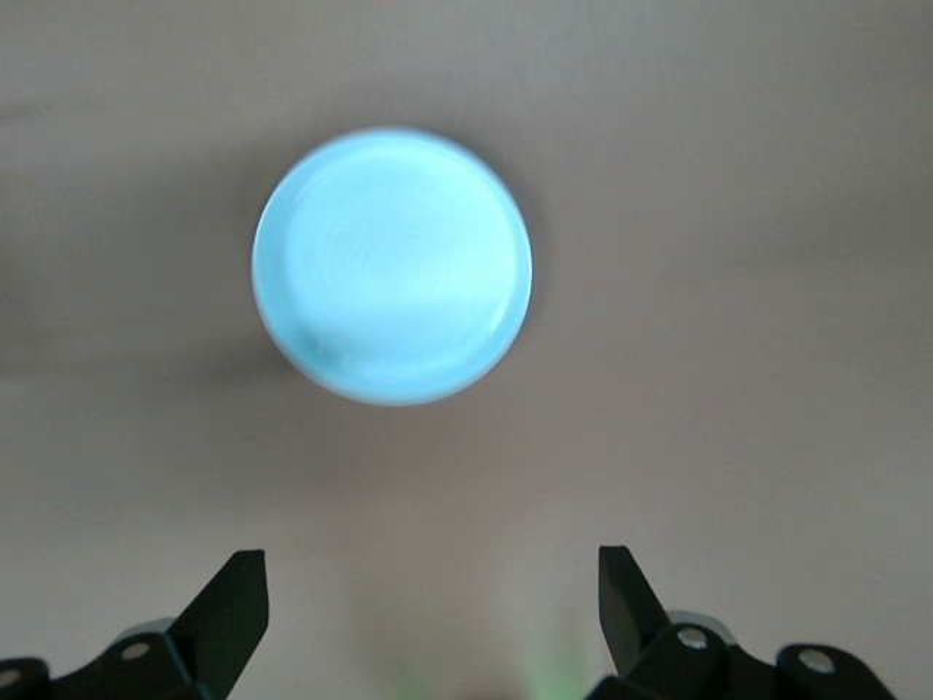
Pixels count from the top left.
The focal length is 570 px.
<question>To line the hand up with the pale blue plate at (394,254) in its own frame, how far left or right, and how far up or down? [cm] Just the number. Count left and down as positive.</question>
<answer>[+3.8, -10.0]</answer>
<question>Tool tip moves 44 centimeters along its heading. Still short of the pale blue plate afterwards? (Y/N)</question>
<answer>N</answer>
